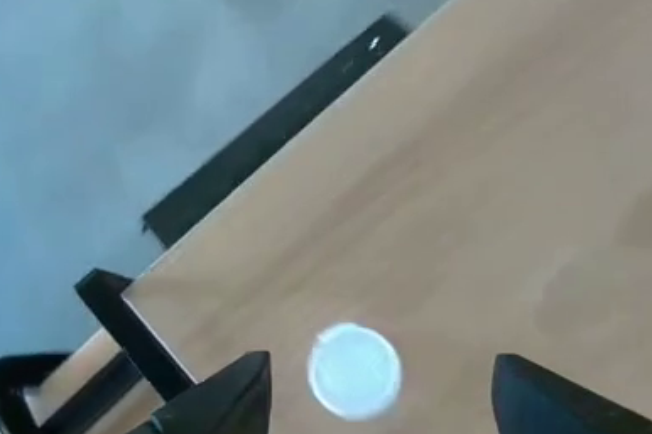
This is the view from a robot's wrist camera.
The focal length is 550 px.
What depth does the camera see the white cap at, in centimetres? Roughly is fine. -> That's 22 centimeters.
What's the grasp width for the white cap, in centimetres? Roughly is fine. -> 4 centimeters
